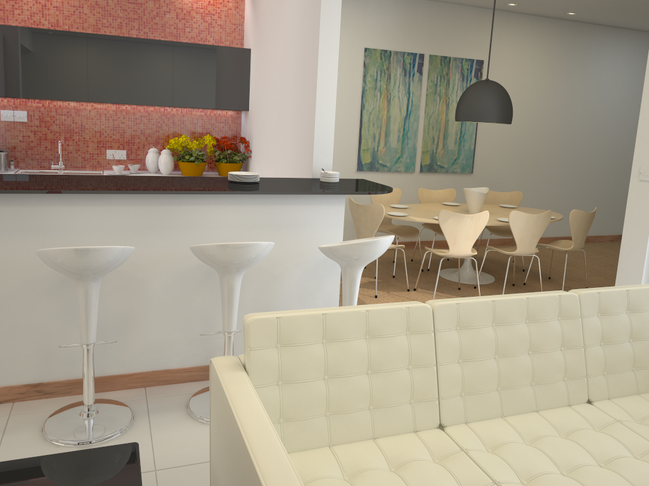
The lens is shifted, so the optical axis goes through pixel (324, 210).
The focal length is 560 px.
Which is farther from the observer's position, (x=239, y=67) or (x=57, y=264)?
(x=239, y=67)

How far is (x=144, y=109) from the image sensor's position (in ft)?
19.8

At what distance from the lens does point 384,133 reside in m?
7.08

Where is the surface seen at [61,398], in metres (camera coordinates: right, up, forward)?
(-1.50, -1.08, 3.20)

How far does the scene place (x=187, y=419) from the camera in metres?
3.05

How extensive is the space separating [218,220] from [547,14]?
6.16 metres

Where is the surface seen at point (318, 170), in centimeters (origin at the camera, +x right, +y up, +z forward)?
(-5, 30, 422)

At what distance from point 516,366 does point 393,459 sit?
73 cm

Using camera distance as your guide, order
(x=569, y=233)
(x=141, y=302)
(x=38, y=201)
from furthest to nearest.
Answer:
(x=569, y=233), (x=141, y=302), (x=38, y=201)

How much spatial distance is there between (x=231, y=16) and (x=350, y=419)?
5137 millimetres

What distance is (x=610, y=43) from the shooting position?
8124mm

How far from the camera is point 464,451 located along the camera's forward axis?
212 cm

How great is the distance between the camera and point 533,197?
8.11 m

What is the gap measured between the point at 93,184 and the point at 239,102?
3.02 metres

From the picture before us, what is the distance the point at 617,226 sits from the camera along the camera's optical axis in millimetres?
8798

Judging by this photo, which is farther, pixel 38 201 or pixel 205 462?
pixel 38 201

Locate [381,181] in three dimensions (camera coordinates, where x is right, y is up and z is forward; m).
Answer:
(0.74, 0.36, 7.20)

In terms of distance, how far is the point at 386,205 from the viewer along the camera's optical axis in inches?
255

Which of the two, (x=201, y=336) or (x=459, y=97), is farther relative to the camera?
(x=459, y=97)

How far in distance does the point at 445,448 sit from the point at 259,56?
444 cm

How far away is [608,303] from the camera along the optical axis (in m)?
2.65

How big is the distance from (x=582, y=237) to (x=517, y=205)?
122 cm

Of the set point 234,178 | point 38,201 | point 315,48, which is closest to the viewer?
point 38,201
